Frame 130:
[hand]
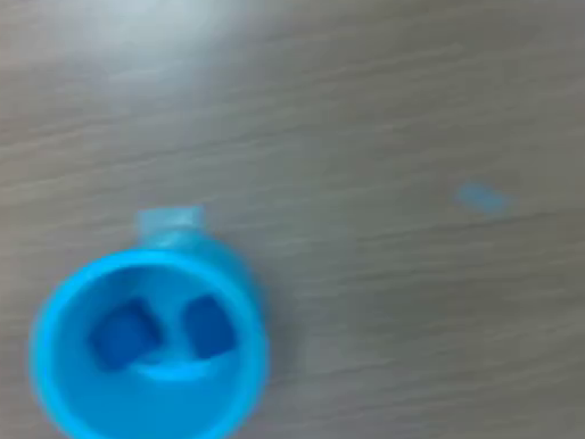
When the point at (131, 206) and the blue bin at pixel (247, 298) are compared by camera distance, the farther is the point at (131, 206).
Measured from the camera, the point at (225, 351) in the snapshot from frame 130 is 36.2 cm away.
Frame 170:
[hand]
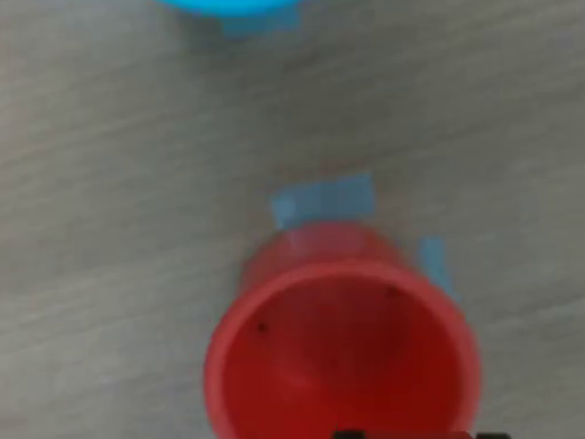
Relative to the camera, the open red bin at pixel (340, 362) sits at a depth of 31.0 cm.
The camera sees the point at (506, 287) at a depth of 30.8 cm.
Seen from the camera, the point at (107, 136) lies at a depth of 28.7 cm.
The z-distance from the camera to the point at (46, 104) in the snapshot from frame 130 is 35.4 cm.
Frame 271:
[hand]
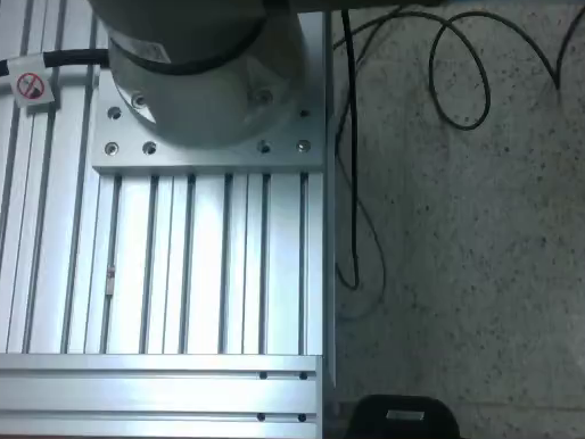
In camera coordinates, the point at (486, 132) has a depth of 137.4 cm.
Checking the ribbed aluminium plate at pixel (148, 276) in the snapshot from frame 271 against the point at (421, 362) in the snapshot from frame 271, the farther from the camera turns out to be the point at (421, 362) in the snapshot from frame 271.
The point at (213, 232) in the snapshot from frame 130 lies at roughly 36.7 cm from the camera.
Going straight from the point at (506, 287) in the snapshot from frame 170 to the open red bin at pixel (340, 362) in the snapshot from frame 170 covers 8.0 cm.
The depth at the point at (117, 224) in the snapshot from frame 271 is 54.3 cm.
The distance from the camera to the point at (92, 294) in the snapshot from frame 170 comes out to 30.6 cm.
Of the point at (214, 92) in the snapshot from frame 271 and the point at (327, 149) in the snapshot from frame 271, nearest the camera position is the point at (214, 92) in the snapshot from frame 271.
